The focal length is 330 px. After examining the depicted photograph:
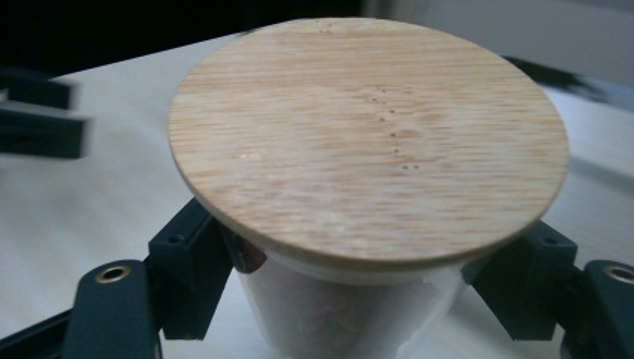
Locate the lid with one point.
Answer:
(367,135)

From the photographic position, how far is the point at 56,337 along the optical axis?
5.9 cm

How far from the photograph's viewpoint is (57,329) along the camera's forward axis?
0.059 m
